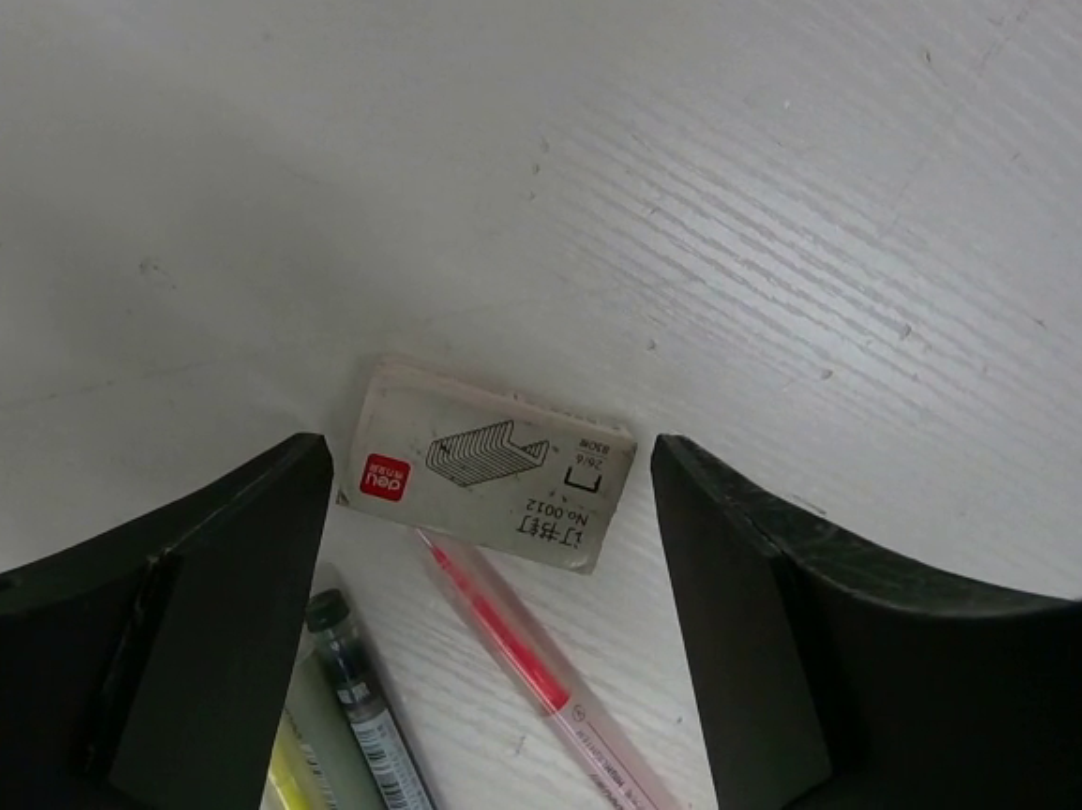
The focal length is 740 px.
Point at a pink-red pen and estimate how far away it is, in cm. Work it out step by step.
Pixel: (516, 638)
Edge pixels: (527, 690), (566, 658)
Size in the image = sqrt((566 - 527)^2 + (690 - 658)^2) = 50 px
True size ≈ 1.1 cm
Depth = focal length * true size / size in the image = 740 * 1.1 / 50 = 16.3 cm
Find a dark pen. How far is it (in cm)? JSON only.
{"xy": [359, 683], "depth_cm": 15.7}
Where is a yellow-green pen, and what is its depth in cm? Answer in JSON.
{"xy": [297, 764], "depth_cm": 16.1}
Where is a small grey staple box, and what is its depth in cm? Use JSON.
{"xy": [490, 488], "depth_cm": 14.5}
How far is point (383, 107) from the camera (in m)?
0.146
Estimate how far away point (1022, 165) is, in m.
0.156
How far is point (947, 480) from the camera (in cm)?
16.5
